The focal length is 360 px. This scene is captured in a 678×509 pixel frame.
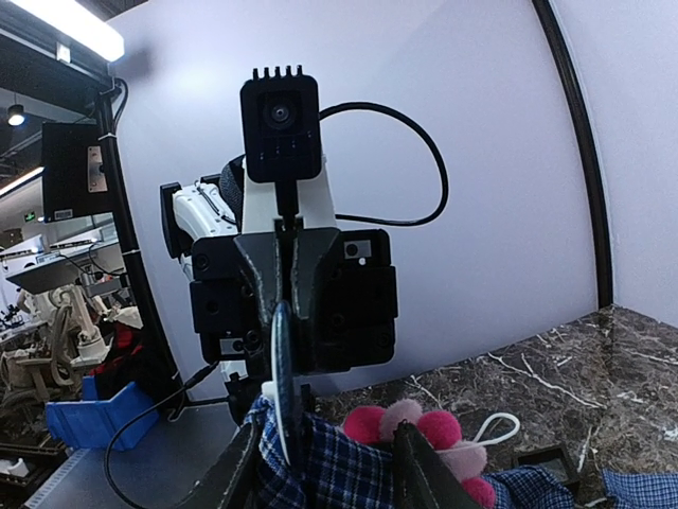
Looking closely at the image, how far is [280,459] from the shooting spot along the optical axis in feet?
0.248

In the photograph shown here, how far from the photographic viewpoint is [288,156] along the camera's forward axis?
16.2 centimetres

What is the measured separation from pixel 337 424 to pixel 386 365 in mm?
189

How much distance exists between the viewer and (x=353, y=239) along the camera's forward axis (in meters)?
0.182

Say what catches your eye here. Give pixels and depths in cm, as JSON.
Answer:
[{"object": "pink brooch", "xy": [433, 427], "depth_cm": 10.8}]

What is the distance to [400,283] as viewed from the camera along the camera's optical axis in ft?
2.299

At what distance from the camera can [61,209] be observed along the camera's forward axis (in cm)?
67.5

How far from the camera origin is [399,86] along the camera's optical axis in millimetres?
650

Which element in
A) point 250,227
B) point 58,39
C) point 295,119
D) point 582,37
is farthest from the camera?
point 582,37

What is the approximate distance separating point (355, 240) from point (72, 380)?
2.715 metres

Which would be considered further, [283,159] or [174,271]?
[174,271]

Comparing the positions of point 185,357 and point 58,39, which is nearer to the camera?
point 58,39

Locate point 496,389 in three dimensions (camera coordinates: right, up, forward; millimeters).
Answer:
(275, -221, 528)

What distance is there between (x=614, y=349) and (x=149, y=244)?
0.925 metres

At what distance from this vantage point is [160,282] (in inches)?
27.63

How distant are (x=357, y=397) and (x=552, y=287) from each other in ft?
1.599

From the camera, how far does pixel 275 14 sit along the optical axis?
0.626m

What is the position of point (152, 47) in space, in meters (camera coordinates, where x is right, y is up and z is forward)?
(-0.385, 0.451, 0.633)
